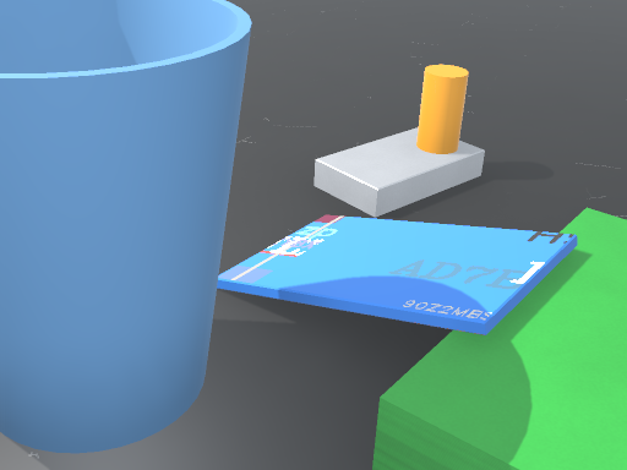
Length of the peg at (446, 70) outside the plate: 3.6 cm
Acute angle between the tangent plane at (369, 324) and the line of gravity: 90 degrees
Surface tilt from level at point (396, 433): 90 degrees
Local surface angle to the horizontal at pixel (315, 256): 15 degrees
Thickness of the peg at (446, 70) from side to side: 1.9 cm
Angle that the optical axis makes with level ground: 29 degrees
